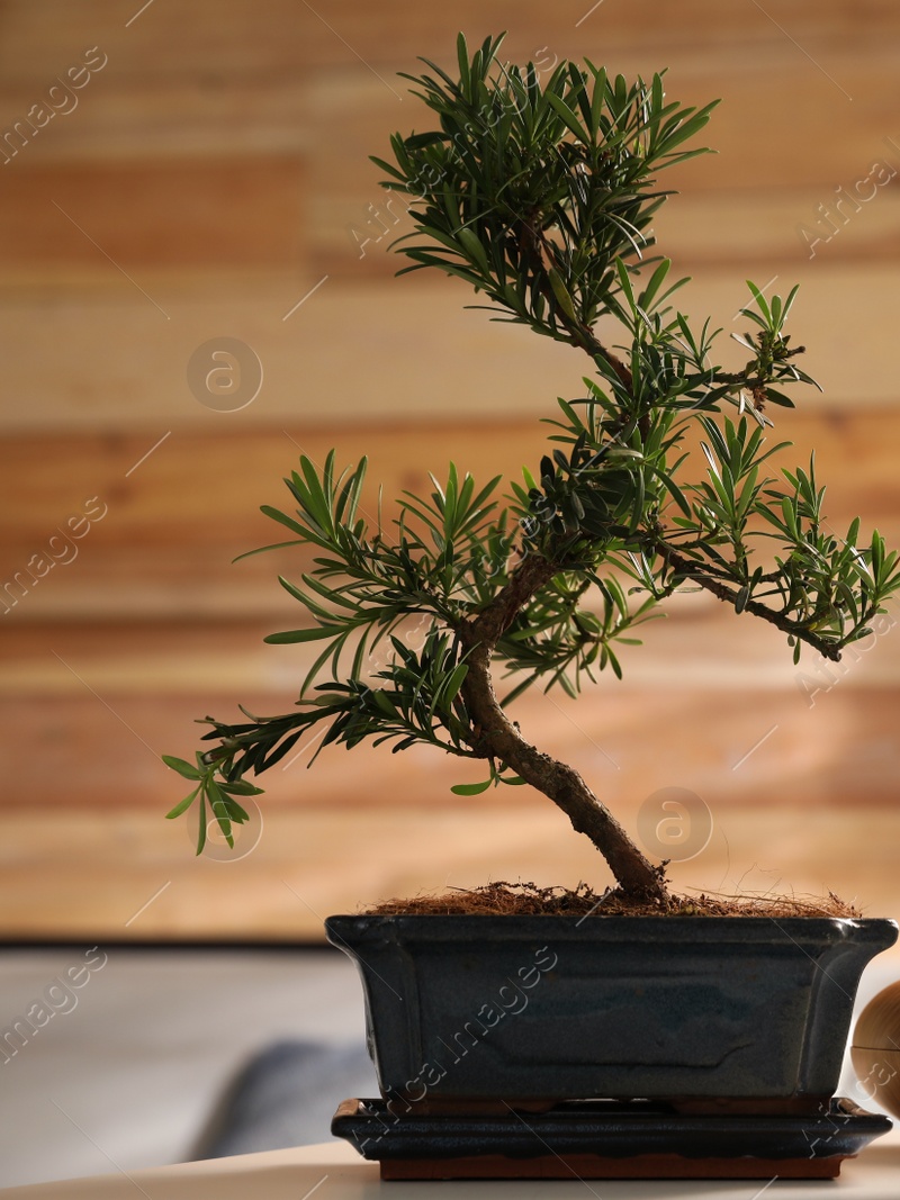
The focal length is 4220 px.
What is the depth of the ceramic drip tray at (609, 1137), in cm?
154.8
